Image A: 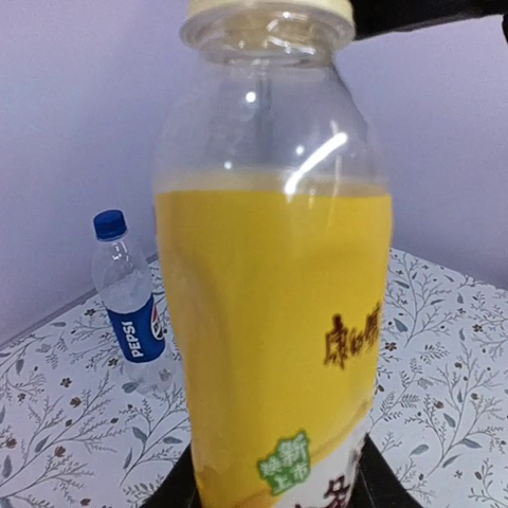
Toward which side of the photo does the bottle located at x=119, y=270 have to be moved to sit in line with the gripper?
Right.
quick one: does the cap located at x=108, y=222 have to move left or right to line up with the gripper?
Right.
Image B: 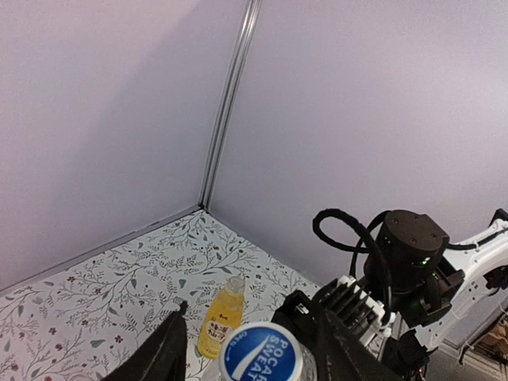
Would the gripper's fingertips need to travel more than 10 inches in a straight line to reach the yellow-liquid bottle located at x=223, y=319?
Yes.
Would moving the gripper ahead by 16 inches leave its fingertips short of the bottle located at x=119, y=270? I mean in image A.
No.
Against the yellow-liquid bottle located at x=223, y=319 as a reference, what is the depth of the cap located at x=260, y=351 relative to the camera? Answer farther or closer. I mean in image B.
Closer.
